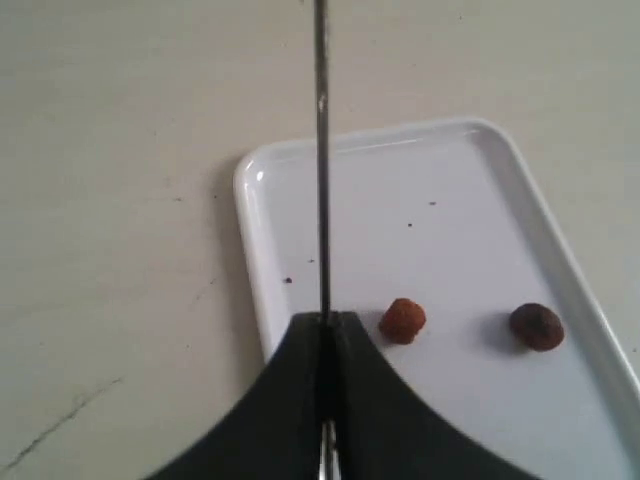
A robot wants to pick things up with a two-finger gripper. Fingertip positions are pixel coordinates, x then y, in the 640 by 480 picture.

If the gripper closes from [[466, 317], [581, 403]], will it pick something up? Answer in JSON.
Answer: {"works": false, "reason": "slips"}

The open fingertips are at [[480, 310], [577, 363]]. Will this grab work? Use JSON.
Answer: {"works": true}

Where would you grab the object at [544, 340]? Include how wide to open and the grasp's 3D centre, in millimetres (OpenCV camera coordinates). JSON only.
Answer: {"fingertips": [[513, 358], [547, 305]], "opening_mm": 41, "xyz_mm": [121, 65, 283]}

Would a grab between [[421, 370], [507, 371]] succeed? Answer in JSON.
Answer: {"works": false, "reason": "misses"}

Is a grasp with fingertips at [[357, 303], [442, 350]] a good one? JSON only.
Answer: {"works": true}

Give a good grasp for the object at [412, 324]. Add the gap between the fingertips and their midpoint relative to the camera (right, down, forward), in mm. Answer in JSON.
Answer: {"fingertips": [[369, 300], [430, 351]], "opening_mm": 43, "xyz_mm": [46, 61, 277]}

